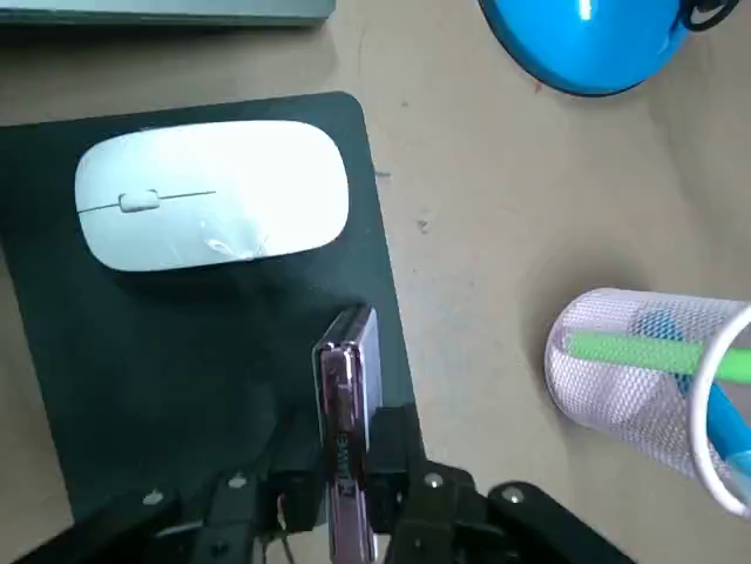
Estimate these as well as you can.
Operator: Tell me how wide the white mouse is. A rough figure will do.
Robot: Something like 56 millimetres.
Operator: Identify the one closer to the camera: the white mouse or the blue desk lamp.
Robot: Going with the white mouse.
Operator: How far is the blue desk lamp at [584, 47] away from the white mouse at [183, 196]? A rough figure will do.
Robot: Looks like 219 millimetres.
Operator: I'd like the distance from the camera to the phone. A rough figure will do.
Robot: It's 131 millimetres away.
